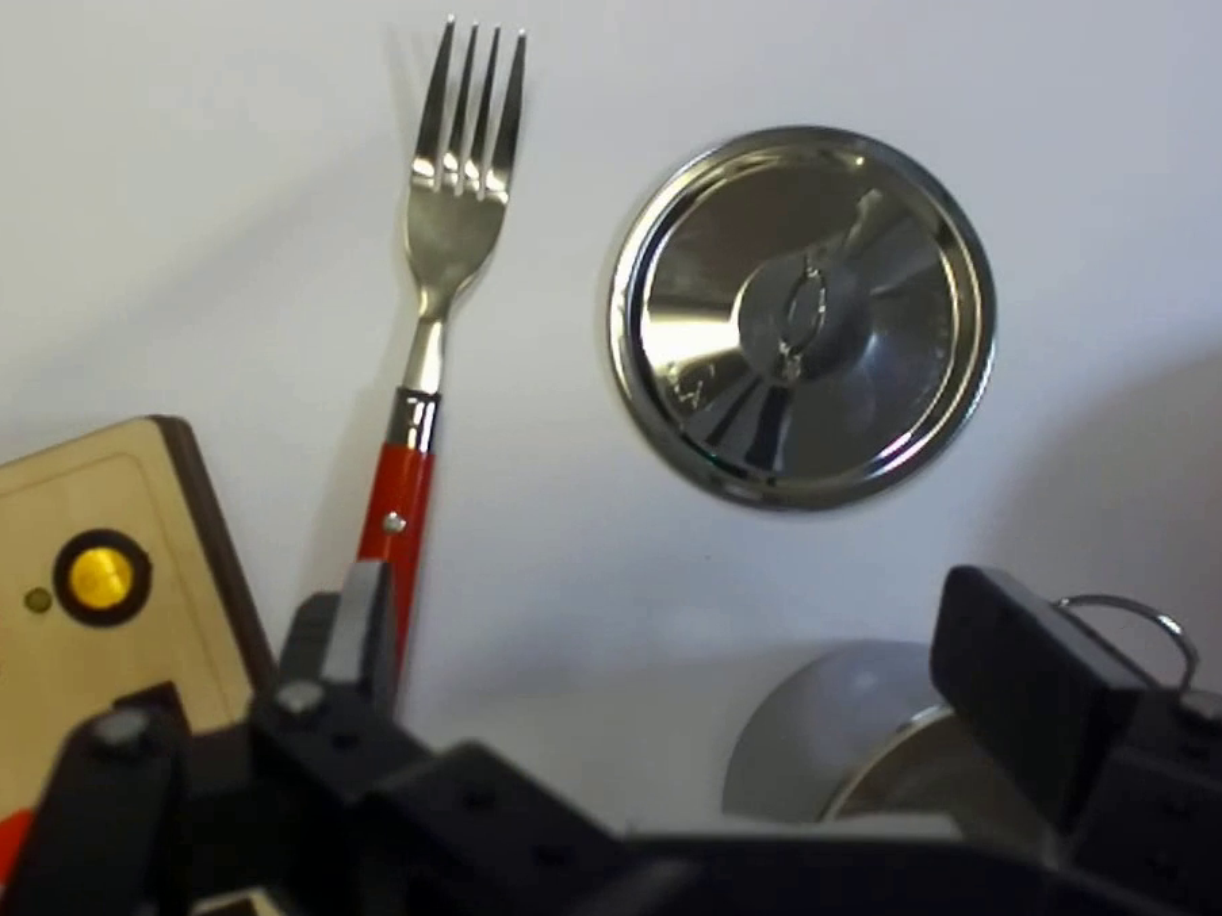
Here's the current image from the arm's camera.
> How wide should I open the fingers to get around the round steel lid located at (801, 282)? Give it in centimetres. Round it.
about 10 centimetres
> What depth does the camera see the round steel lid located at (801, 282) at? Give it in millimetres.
about 258 millimetres
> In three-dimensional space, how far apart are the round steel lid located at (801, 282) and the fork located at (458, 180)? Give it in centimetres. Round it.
about 9 centimetres
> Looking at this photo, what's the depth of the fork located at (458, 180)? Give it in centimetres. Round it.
about 26 centimetres
